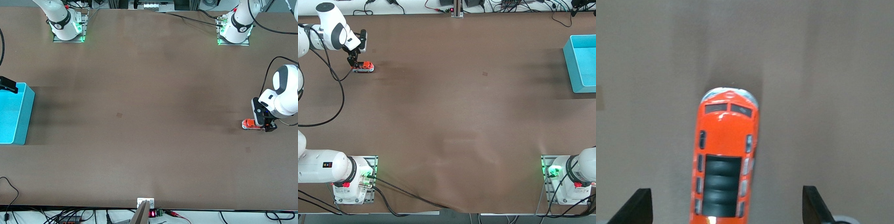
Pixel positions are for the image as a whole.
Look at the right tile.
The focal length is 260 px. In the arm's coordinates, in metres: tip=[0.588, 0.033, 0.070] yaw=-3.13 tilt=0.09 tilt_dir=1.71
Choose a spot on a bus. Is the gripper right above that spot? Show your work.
Bus: pixel (724, 165)
Spot straight below the gripper: (730, 172)
Error right in the image ~ -0.004 m
Error up in the image ~ 0.006 m
Image right, in the arm's axes = (cos(yaw), sin(yaw)) = (cos(-3.13), sin(-3.13)) = (-1.000, -0.012)
Image up, in the arm's axes = (-sin(yaw), cos(yaw)) = (0.012, -1.000)
Move = error right * image right + error up * image up = -0.004 * (-1.000, -0.012) + 0.006 * (0.012, -1.000) = (0.004, -0.006) m
New position = tip + move = (0.588, 0.033) + (0.004, -0.006) = (0.592, 0.027) m
Length of the move = sqrt(0.004**2 + (-0.006)**2) = 0.007 m
Lined up (within 0.02 m)? 0.007 < 0.02, so yes
